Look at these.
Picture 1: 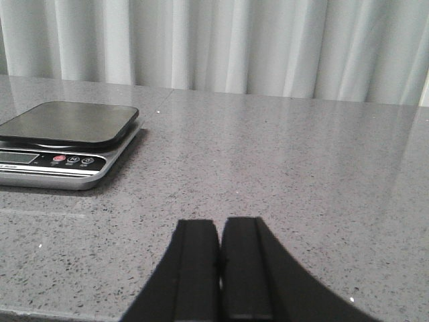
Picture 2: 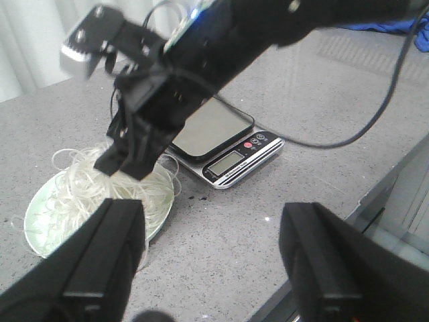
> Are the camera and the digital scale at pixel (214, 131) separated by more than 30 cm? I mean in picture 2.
Yes.
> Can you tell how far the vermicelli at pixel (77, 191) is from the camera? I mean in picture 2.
The estimated depth of the vermicelli at pixel (77, 191) from the camera is 36.7 cm.
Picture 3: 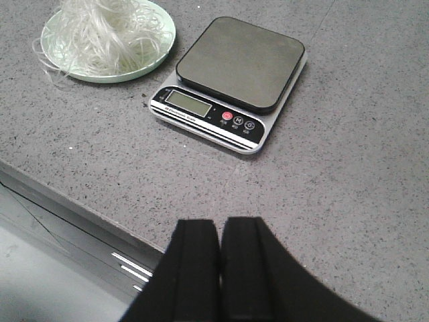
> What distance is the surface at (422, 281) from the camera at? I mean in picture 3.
The scene depth at the surface at (422, 281) is 31.6 cm.
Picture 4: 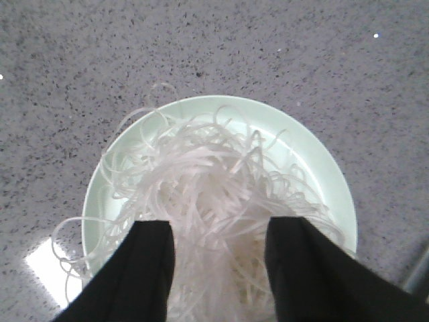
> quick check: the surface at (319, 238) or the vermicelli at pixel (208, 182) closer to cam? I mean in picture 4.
Comparing how far the surface at (319, 238) and the vermicelli at pixel (208, 182) are from the camera, the nearer is the surface at (319, 238).
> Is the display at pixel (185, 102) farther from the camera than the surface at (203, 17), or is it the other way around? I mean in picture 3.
Comparing the display at pixel (185, 102) with the surface at (203, 17), the object at greater depth is the surface at (203, 17).
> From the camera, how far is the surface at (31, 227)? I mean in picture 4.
The distance between the camera and the surface at (31, 227) comes out to 22.6 cm.
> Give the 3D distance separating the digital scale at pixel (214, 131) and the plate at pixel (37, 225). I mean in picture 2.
From the digital scale at pixel (214, 131) to the plate at pixel (37, 225) it is 26.7 cm.
